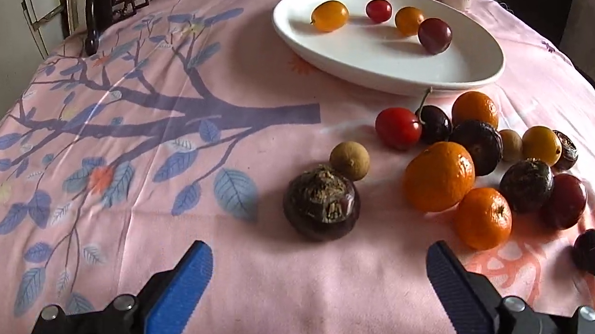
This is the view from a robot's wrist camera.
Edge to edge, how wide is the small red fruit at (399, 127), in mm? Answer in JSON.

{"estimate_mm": 32}

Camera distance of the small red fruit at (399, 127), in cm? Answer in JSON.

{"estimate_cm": 19.3}

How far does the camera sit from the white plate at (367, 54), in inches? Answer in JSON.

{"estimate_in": 11.0}

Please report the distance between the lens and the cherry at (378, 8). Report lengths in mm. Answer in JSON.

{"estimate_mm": 316}

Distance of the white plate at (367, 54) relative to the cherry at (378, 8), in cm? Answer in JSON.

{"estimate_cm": 8.7}

